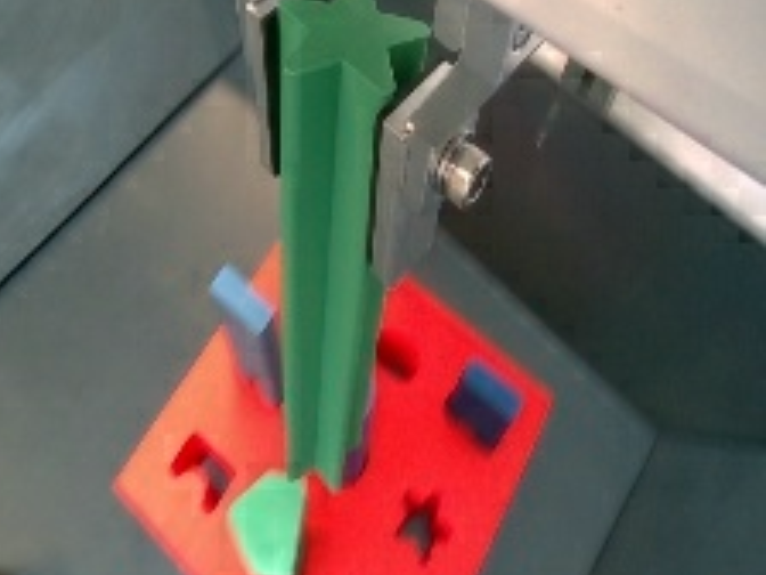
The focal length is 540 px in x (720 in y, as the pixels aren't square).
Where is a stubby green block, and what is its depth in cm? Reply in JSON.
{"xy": [265, 521], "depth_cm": 27.2}
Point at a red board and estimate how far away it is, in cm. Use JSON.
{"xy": [357, 556], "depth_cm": 36.0}
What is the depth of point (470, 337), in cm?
41.3
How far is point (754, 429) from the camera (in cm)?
37.6
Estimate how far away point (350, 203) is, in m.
0.13
